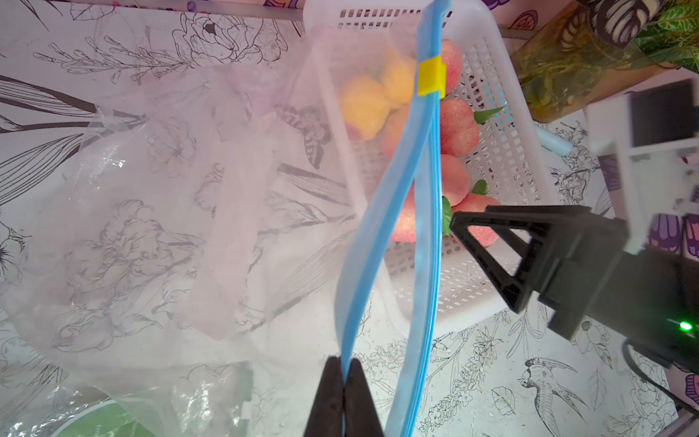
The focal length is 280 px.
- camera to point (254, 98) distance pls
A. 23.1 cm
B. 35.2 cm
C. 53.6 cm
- B
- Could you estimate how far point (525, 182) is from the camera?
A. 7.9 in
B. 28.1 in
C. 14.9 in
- C
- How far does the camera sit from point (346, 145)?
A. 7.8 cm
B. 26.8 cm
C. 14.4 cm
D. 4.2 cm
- B
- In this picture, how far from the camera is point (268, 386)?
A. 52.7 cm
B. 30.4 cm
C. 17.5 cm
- B
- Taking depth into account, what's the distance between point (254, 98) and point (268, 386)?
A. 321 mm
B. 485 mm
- A
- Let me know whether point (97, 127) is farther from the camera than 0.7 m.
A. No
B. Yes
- A
